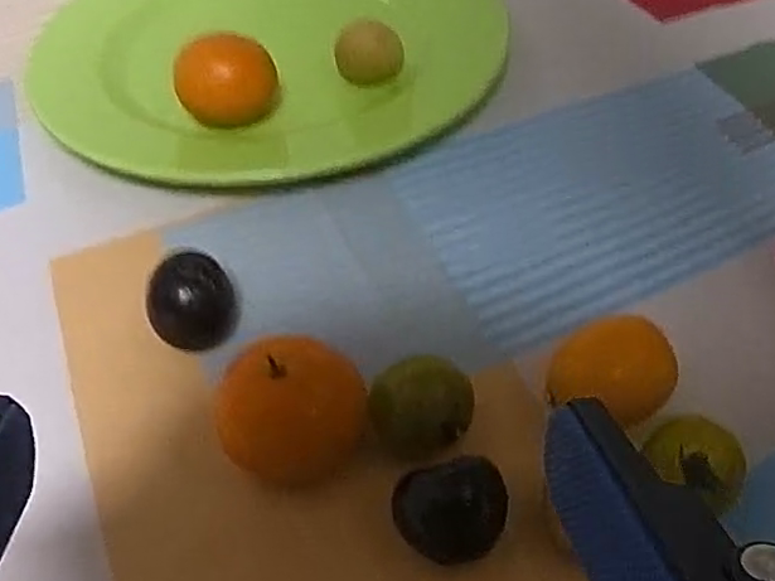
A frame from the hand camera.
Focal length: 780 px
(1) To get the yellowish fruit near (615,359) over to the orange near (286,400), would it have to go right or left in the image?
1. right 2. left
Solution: 2
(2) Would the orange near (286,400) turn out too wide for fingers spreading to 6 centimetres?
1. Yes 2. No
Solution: 2
